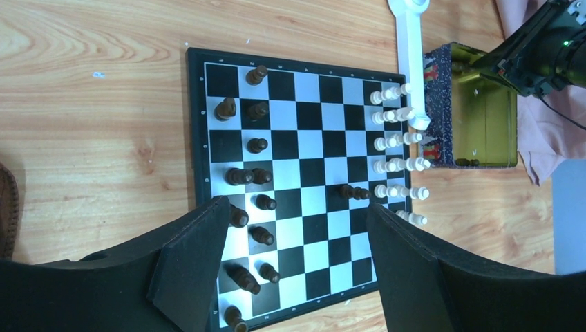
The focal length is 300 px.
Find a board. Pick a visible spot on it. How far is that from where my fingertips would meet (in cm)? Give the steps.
Where the fingertips would meet: at (296, 206), depth ~ 14.9 cm
Board: at (320, 131), depth ~ 34.0 cm
Forward = object depth - fingertip depth = 34.0 - 14.9 = 19.1 cm
Right of the fingertips ~ 2.6 cm
Down from the fingertips ~ -6.1 cm
Straight-line distance = sqrt(forward**2 + right**2 + down**2) = sqrt(19.1**2 + 2.6**2 + (-6.1)**2) = 20.2 cm
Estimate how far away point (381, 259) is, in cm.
11.9
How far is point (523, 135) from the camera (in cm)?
53.9
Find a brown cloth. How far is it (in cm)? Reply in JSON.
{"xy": [9, 189], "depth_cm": 21.7}
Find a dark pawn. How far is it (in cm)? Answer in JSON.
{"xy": [238, 176], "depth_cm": 27.3}
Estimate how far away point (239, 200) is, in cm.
29.4
